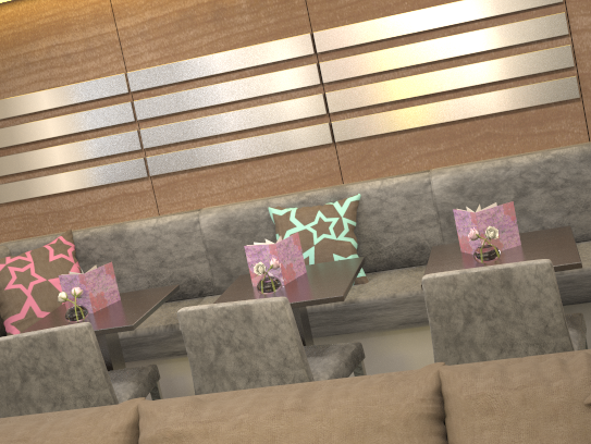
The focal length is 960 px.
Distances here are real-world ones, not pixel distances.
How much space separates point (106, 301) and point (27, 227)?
1162mm

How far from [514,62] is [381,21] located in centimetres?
59

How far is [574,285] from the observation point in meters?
3.67

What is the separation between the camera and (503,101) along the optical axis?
13.5ft

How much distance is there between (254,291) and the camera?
11.6 ft

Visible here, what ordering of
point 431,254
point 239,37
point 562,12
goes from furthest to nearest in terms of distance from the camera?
point 239,37 > point 562,12 > point 431,254

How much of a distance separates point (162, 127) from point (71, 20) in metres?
0.67

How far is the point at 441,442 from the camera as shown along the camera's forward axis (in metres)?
2.28

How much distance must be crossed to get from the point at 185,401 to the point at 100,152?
228cm

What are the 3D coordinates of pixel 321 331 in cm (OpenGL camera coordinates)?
(10, -44, -392)

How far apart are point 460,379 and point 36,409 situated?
157cm

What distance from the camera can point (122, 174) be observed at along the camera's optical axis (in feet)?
14.9

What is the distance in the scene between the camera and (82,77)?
4501mm

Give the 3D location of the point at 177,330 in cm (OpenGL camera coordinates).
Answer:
(-49, -45, -405)

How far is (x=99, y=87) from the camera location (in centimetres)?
448

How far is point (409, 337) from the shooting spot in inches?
156

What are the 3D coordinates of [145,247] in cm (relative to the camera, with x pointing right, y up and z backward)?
(-69, -12, -443)

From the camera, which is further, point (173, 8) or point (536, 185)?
point (173, 8)

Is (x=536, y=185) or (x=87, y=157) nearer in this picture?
(x=536, y=185)

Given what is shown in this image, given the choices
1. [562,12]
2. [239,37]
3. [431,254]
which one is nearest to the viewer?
[431,254]

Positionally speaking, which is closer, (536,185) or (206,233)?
(536,185)

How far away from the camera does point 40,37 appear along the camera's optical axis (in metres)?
4.50

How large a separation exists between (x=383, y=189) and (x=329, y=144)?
0.36 meters
